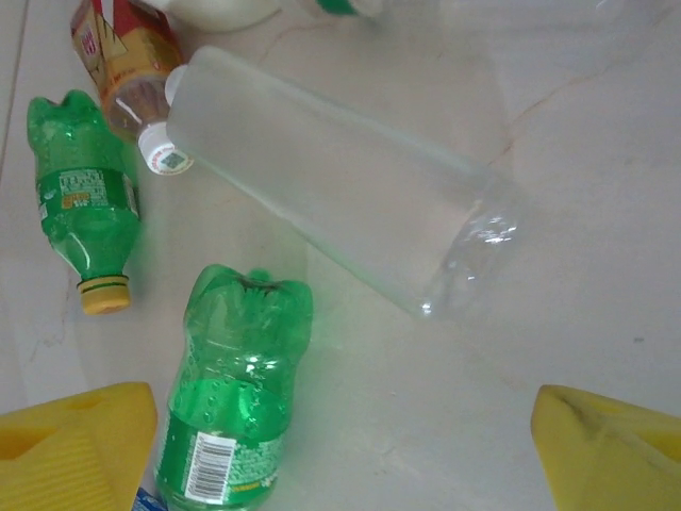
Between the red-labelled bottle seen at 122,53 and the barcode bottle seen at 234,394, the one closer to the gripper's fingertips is the barcode bottle.
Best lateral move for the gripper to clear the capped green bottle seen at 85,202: right.
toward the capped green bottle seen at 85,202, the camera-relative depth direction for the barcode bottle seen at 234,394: farther
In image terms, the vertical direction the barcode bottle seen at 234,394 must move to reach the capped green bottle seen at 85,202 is up.
